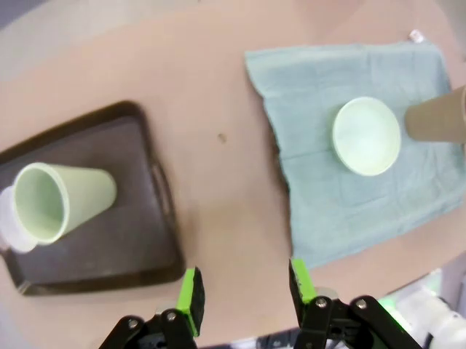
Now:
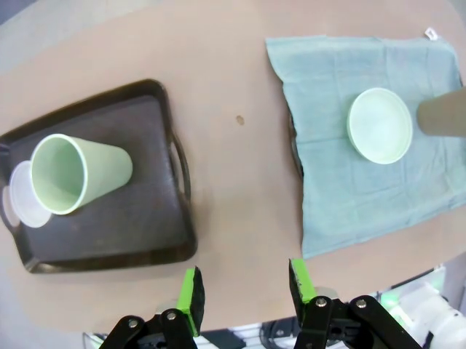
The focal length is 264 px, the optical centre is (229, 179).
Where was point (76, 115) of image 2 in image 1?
[58, 140]
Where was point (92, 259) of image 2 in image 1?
[83, 282]
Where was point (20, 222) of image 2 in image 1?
[9, 247]
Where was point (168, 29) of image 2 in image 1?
[146, 47]
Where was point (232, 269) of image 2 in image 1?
[222, 287]
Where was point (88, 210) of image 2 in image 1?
[75, 234]
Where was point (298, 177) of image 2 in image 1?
[285, 193]
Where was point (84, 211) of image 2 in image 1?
[70, 235]
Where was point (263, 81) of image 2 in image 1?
[244, 97]
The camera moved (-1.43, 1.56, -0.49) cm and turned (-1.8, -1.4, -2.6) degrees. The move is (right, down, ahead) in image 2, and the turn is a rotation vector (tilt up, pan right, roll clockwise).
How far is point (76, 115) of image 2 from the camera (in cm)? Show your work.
Same point in image 1: (58, 140)
Lens distortion: too large to triangulate
Estimated depth ≈ 36.8 cm
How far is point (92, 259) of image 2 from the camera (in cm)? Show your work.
Same point in image 1: (83, 282)
Lens distortion: too large to triangulate
Estimated depth ≈ 39.6 cm
